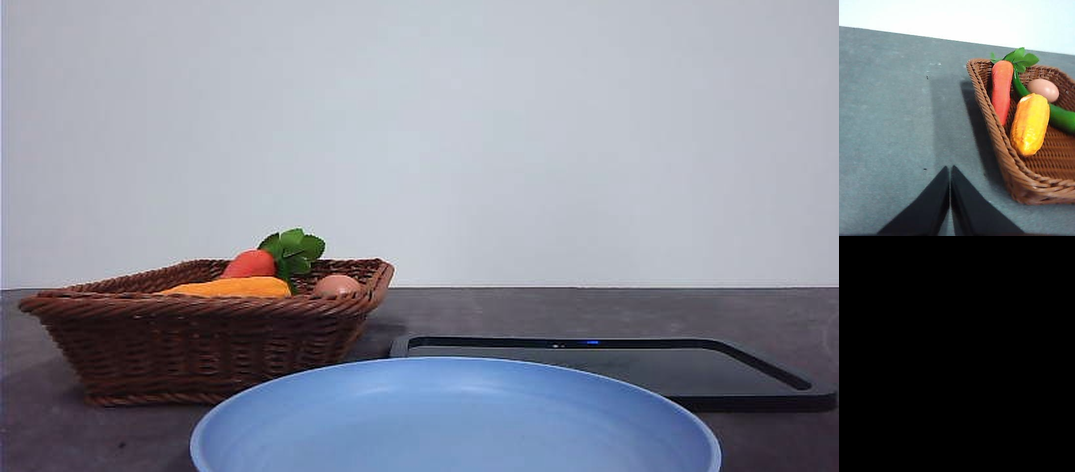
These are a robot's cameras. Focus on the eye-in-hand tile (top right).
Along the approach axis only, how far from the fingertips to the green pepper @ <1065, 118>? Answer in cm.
21.8 centimeters.
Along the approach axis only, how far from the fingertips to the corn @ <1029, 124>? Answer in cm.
15.7 centimeters.
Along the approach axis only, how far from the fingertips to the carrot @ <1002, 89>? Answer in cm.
25.5 centimeters.
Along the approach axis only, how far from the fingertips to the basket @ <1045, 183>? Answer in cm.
6.1 centimeters.
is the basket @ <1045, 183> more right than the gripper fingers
Yep.
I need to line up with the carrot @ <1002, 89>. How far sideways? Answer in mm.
83 millimeters right.
